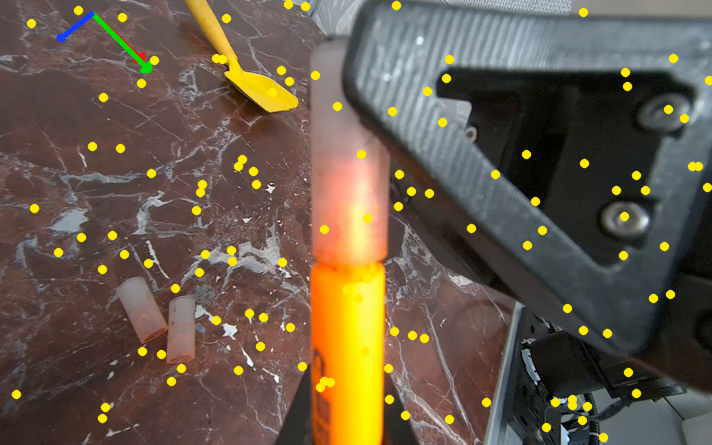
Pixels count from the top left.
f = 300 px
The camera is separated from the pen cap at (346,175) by 5 centimetres.
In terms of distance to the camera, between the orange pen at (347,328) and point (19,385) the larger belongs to point (19,385).
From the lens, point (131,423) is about 16 centimetres away.
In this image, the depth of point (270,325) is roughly 24 centimetres.
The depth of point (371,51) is 4 centimetres.
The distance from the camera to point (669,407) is 57 centimetres.
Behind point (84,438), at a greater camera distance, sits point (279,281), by 11 centimetres.
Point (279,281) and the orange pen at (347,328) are 22 centimetres apart.
